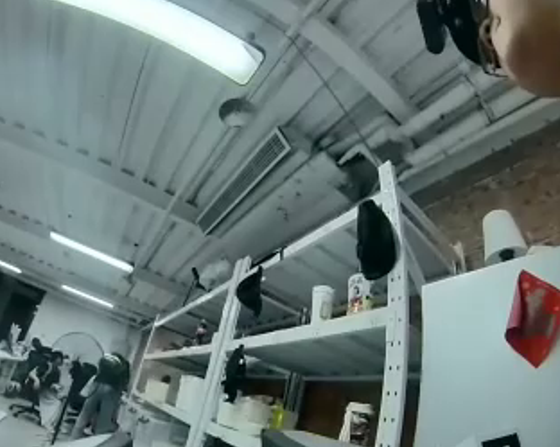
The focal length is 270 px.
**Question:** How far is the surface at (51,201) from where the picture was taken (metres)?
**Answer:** 2.812 m

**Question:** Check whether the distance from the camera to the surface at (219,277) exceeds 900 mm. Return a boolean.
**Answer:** true

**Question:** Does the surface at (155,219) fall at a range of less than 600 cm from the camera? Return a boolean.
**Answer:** true

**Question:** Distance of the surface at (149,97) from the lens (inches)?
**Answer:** 71.8 in

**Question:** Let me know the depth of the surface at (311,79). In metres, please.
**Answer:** 1.717 m

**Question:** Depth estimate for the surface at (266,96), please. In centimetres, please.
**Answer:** 182.5 cm

